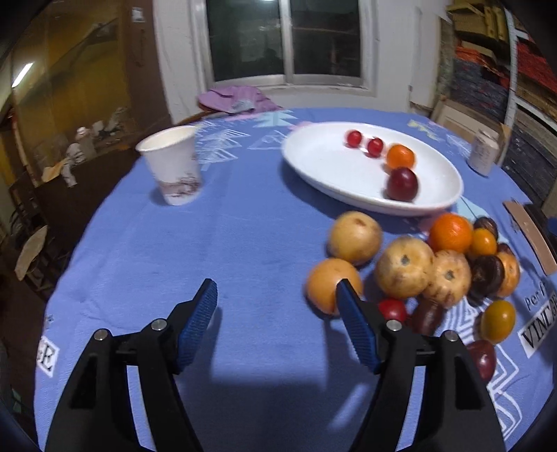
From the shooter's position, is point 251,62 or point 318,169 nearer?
point 318,169

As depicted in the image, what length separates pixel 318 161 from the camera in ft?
0.936

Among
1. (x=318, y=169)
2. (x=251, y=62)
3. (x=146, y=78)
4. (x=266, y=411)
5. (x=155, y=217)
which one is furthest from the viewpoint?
(x=251, y=62)

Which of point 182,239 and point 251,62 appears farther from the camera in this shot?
point 251,62

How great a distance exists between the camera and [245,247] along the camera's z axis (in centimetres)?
18.9

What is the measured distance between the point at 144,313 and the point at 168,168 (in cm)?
15.1

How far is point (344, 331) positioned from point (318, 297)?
33 millimetres

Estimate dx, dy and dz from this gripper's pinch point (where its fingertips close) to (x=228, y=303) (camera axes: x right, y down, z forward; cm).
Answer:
(-3.4, 2.0, 1.9)

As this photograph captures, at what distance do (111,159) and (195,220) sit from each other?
3.019 ft

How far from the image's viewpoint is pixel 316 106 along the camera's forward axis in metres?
1.215

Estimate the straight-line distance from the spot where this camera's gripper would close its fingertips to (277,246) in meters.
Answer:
0.061

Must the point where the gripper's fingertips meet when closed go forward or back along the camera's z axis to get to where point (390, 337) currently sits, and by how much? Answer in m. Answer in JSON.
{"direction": "back", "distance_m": 0.065}

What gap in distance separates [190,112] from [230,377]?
1463mm

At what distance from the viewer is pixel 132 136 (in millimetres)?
813

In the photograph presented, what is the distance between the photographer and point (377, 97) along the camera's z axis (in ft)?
3.737

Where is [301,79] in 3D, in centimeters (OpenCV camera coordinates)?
(17.7, -100.0, 116.4)

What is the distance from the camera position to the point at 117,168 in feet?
2.568

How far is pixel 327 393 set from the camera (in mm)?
98

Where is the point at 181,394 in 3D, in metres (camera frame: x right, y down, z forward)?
(-0.060, 0.106, 0.098)

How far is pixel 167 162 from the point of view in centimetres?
20.2

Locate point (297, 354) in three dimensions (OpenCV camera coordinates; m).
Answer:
(0.014, 0.080, 0.120)

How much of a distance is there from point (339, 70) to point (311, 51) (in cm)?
23.2

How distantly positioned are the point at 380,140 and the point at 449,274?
0.786ft

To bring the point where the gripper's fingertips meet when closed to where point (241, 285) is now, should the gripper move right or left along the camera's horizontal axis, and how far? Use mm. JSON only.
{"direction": "left", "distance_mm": 26}

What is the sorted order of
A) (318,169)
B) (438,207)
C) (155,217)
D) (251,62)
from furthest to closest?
(251,62) → (318,169) → (155,217) → (438,207)

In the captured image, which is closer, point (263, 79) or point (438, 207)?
point (438, 207)

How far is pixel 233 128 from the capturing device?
0.444m
